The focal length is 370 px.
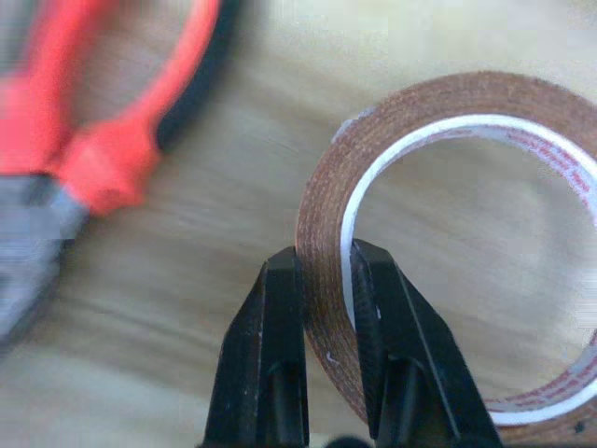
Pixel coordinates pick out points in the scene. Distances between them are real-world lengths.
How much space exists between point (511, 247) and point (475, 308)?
0.024 meters

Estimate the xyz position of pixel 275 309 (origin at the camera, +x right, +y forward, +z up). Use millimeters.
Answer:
(-3, 70, -16)

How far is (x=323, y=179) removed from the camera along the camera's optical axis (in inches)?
3.73

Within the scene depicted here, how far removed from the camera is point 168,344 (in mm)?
110

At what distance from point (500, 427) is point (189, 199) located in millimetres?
102

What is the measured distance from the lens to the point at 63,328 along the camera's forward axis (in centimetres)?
10.4

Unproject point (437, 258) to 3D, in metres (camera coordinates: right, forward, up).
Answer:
(0.045, 0.116, -0.011)

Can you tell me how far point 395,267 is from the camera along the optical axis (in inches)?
3.21

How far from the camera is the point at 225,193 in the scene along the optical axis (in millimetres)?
113

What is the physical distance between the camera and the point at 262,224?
115 millimetres

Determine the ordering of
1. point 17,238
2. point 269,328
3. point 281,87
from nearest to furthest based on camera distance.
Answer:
1. point 269,328
2. point 17,238
3. point 281,87

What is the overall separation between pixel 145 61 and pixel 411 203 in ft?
0.298

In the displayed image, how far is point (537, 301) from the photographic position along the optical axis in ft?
0.395

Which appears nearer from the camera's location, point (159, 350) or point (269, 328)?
point (269, 328)

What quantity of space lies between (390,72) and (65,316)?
12.4cm

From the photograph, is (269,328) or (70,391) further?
(70,391)

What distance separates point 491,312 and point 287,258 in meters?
0.075

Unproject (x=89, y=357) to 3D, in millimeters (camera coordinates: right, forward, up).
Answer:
(-59, 106, -39)

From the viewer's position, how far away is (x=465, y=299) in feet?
0.383

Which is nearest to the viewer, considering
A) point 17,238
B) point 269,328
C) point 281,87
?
point 269,328

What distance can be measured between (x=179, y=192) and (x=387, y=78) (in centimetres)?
7.6

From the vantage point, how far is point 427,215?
115 millimetres
